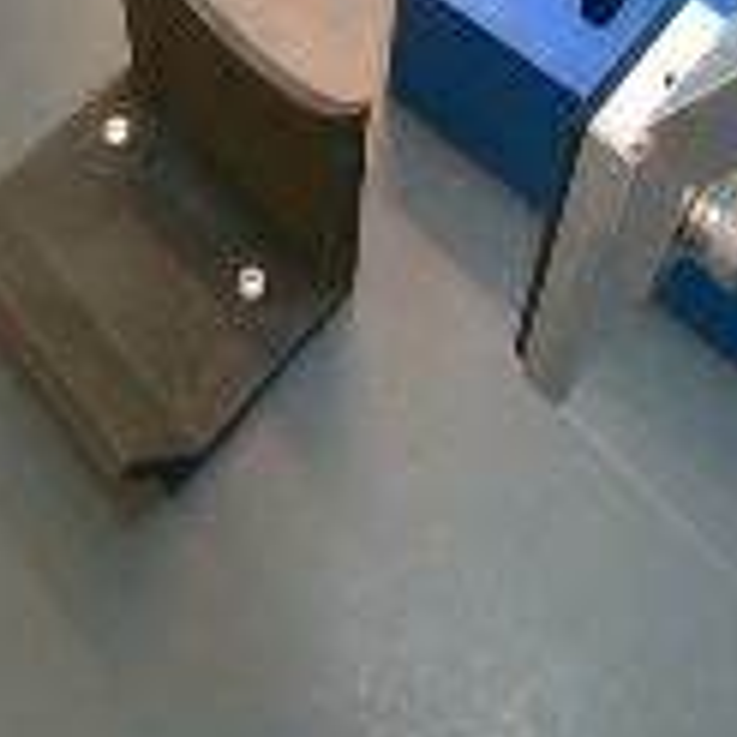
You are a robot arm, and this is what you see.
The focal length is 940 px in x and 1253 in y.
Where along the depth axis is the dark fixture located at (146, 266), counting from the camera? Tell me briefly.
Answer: 33.3 cm or so.
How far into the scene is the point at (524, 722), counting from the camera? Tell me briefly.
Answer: Approximately 29.0 cm.
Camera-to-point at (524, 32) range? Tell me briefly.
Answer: Somewhere near 33.3 cm.
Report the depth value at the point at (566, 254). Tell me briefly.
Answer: The depth is 12.4 cm.
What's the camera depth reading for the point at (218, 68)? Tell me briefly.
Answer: The point at (218, 68) sits about 32.2 cm away.
